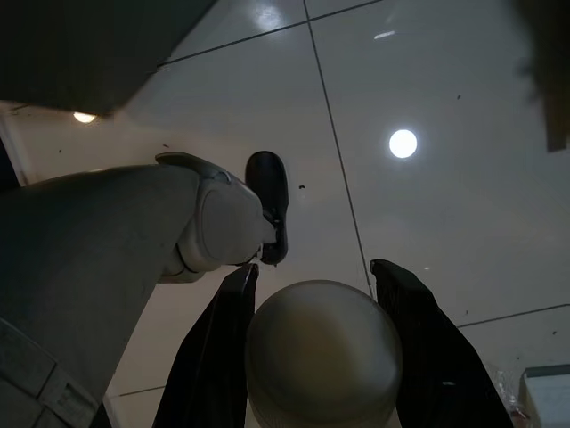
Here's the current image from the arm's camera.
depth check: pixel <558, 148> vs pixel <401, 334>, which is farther pixel <558, 148>
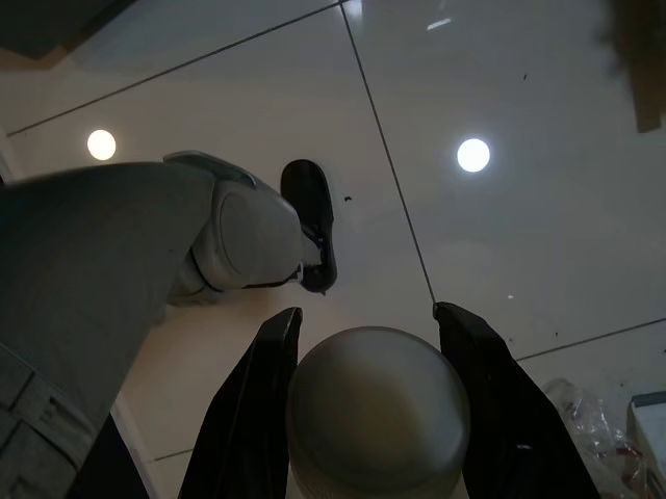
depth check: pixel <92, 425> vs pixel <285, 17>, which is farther pixel <285, 17>
